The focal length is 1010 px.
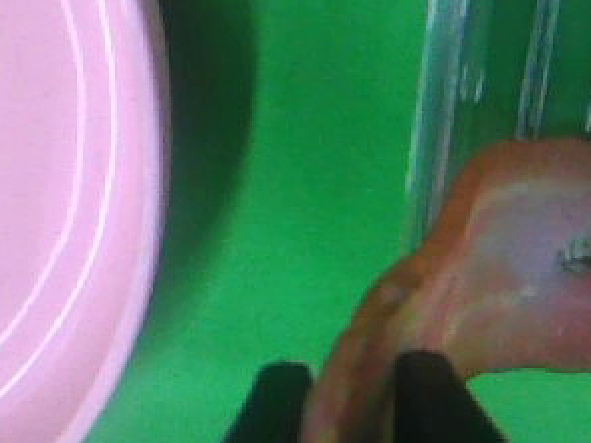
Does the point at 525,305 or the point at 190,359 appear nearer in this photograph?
the point at 525,305

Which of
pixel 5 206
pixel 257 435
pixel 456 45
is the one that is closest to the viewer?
pixel 257 435

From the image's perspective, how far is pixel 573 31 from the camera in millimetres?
162

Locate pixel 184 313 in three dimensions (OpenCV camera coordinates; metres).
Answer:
(-0.022, 0.018, 0.199)

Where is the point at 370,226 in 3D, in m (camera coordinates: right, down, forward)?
(0.014, 0.001, 0.183)

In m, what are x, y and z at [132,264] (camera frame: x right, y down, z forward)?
(-0.025, 0.007, 0.159)

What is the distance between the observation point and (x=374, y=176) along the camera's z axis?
0.587 feet

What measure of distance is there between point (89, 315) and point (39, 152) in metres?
0.031

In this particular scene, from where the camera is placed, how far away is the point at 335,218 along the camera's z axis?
0.184 m

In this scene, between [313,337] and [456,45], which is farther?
[313,337]

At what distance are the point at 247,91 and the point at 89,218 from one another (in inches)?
1.46

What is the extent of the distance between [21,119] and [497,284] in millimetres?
89

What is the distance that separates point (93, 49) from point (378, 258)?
0.206 feet

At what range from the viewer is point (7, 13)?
0.174 meters

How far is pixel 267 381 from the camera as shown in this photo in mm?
112

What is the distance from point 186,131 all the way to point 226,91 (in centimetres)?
1.2

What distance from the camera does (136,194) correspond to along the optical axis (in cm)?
16.2

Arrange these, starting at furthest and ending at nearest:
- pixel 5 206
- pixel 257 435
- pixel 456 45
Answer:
pixel 5 206
pixel 456 45
pixel 257 435

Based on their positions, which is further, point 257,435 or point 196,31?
point 196,31

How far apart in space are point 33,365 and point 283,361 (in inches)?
1.85

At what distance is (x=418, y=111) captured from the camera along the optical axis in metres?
0.172

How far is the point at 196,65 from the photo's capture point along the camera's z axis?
0.176 m

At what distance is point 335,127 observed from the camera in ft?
0.578
